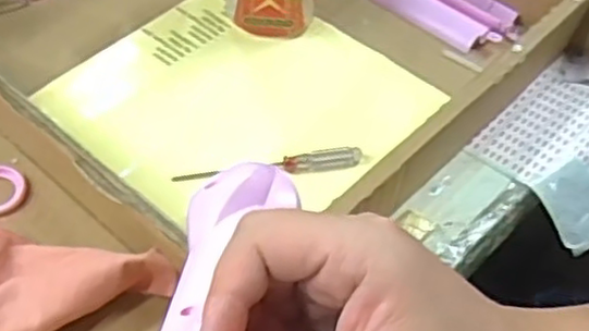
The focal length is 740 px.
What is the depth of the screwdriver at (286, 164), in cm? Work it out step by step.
Opposite edges: (172, 178), (363, 155)
Real size parallel to the image plane ≈ 12.4 cm
Size in the image = √((363 - 172)² + (178 - 155)²) = 192 px
Depth = focal length · real size / size in the image = 740 · 12.4 / 192 = 47.8 cm
